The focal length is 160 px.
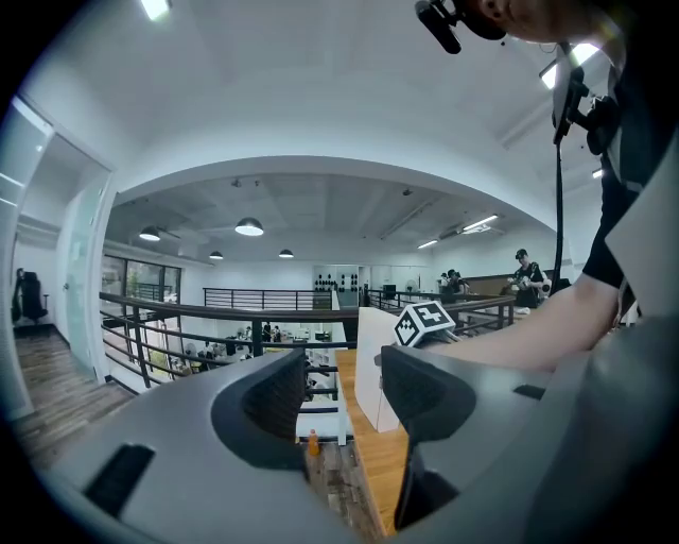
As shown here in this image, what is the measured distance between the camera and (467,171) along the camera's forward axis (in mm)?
1277

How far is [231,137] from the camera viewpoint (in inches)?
39.53

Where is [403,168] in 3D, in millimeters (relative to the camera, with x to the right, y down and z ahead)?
(529, -849, 1160)

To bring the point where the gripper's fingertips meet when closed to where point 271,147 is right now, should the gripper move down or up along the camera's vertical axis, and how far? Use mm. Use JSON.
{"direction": "up", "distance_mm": 1026}

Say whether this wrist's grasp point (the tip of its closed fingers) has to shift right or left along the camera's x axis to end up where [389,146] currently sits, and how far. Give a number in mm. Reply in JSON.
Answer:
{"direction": "right", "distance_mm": 425}

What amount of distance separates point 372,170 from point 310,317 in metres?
1.257

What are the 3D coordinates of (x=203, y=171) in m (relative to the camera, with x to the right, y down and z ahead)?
(-1.191, -0.854, 1.006)

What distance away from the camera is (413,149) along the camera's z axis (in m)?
1.199

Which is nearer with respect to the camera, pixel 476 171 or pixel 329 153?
pixel 329 153

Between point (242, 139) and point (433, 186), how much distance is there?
180.0cm

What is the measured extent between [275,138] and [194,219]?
5.317 meters

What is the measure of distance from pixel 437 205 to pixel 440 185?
3232mm

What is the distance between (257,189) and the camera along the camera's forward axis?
10.965 feet

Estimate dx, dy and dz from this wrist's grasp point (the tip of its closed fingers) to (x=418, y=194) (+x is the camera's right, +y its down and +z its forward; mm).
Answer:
(2006, -1987, 3572)

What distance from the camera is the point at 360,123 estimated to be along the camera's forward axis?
3.815 ft

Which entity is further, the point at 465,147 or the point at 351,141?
the point at 465,147

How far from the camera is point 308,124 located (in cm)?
109.8

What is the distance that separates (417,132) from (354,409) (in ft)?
7.099

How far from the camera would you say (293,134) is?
3.508 feet

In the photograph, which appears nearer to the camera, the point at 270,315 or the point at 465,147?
the point at 270,315

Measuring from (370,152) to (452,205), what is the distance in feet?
13.146

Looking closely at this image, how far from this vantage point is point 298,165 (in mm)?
1144

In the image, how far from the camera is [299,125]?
1087 mm

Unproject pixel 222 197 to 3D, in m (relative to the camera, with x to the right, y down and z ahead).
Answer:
(-3.015, -1.861, 3.349)

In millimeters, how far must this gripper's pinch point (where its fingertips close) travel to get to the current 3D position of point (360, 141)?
1531
